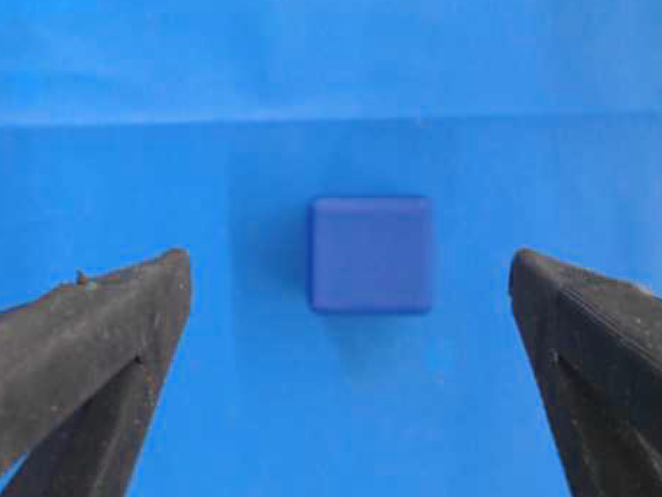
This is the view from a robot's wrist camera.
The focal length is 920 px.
Q: Can you tell how far the blue block located at (372, 255) is from the camera?
[1] 0.297m
[2] 0.482m
A: 1
Q: how much further back is the point at (184, 171) compared to the point at (35, 380)
[1] 0.070m
[2] 0.127m
[3] 0.232m
[4] 0.424m
A: 3
Q: Let me check the distance from the point at (360, 67) to the blue block located at (372, 255).
[1] 0.041m
[2] 0.078m
A: 2
